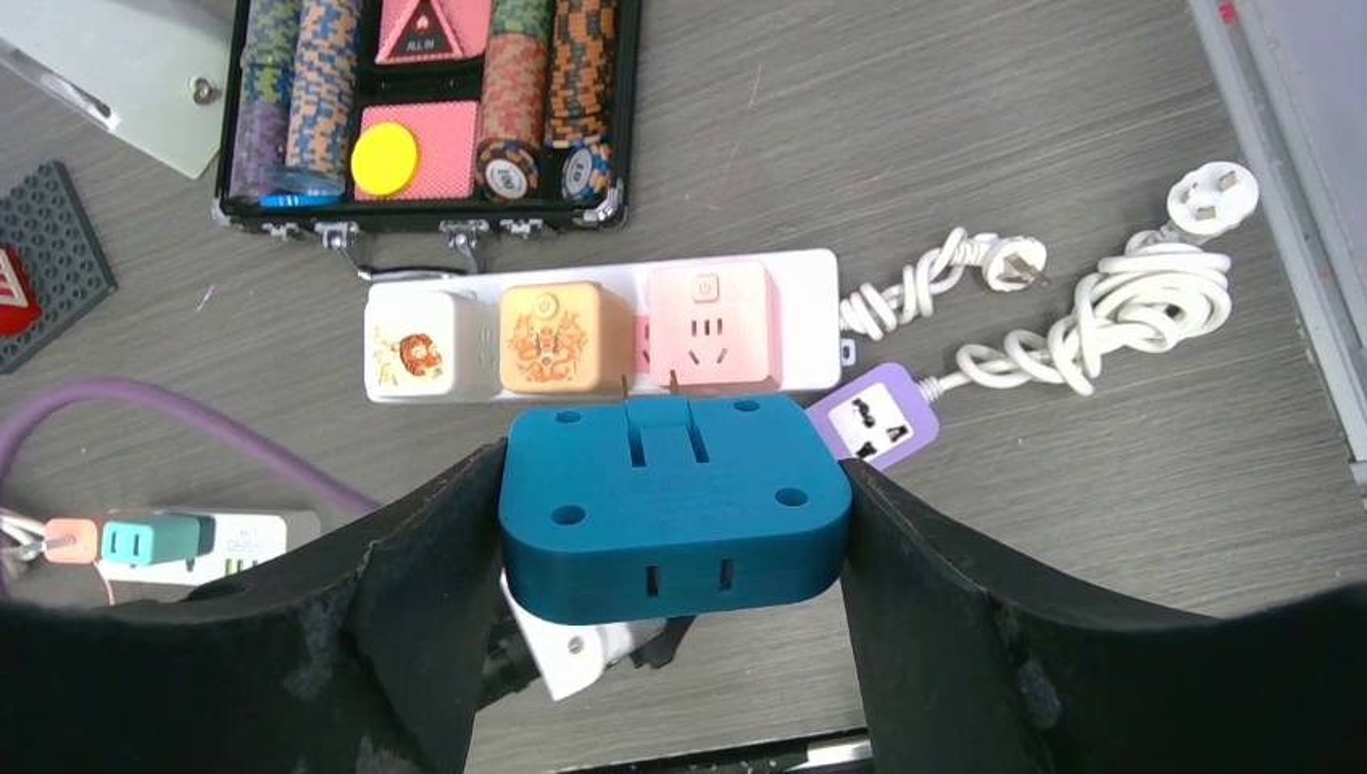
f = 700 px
> With an aperture of 0.05 m, is the gripper wide enough for the blue plug at (676, 495)?
A) No
B) Yes
A
> Relative to the blue plug at (676, 495), is the purple power strip at (876, 420) farther from or closer to the camera?
A) closer
B) farther
B
